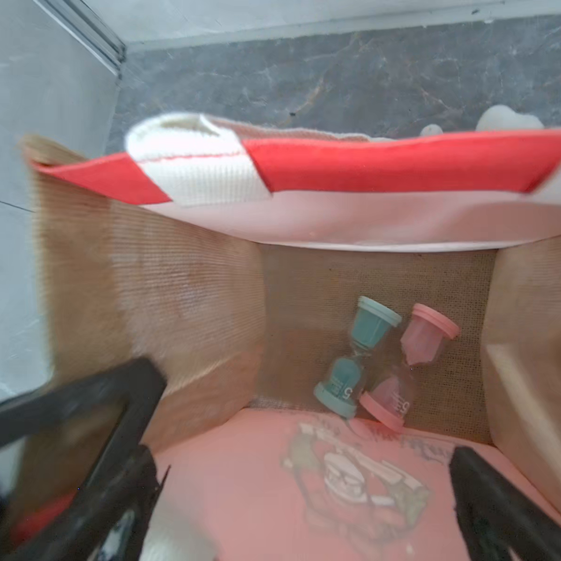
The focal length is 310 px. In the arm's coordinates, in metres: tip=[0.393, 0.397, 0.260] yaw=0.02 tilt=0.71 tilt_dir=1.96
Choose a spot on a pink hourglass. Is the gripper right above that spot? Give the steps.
Pink hourglass: pixel (409, 363)
Going straight down, the gripper lands at: (381, 380)
Offset right in the picture: about 0.027 m
Offset up in the picture: about 0.016 m
Picture right, in the arm's axes = (cos(yaw), sin(yaw)) = (cos(0.02), sin(0.02)) = (1.000, 0.020)
Picture up, in the arm's axes = (-sin(yaw), cos(yaw)) = (-0.020, 1.000)
Move = offset right * picture right + offset up * picture up = 0.027 * (1.000, 0.020) + 0.016 * (-0.020, 1.000) = (0.027, 0.017) m
New position = tip + move = (0.393, 0.397) + (0.027, 0.017) = (0.420, 0.414) m
Length of the move = sqrt(0.027^2 + 0.017^2) = 0.032 m
Lined up (within 0.02 m)? 0.032 >= 0.02, so no
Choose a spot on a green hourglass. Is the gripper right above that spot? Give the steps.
Green hourglass: pixel (356, 359)
Going straight down, the gripper lands at: (381, 380)
Offset right in the picture: about -0.025 m
Offset up in the picture: about 0.019 m
Picture right, in the arm's axes = (cos(yaw), sin(yaw)) = (cos(0.02), sin(0.02)) = (1.000, 0.020)
Picture up, in the arm's axes = (-sin(yaw), cos(yaw)) = (-0.020, 1.000)
Move = offset right * picture right + offset up * picture up = -0.025 * (1.000, 0.020) + 0.019 * (-0.020, 1.000) = (-0.025, 0.018) m
New position = tip + move = (0.393, 0.397) + (-0.025, 0.018) = (0.368, 0.415) m
Length of the move = sqrt((-0.025)^2 + 0.018^2) = 0.031 m
Lined up (within 0.02 m)? 0.031 >= 0.02, so no
